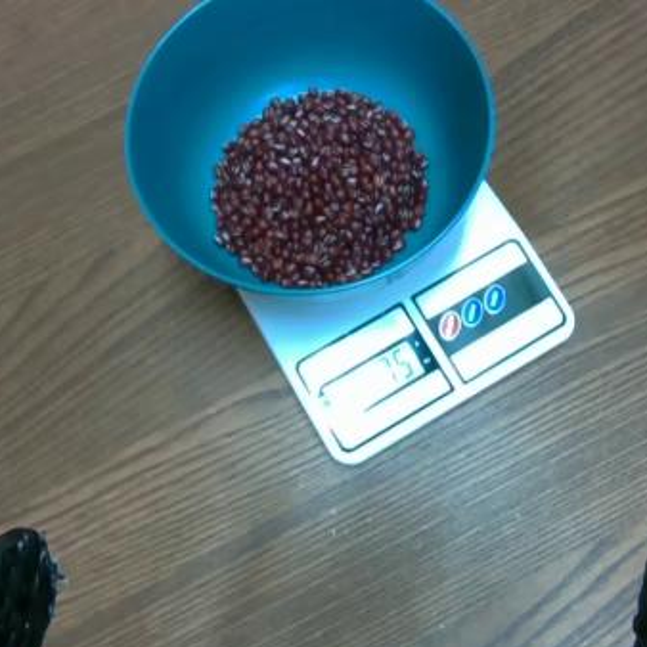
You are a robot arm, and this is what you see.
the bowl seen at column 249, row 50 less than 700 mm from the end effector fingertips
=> yep
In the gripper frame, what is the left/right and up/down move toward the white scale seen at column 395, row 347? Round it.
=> right 2 cm; down 8 cm
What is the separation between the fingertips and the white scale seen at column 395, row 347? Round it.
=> 24 cm
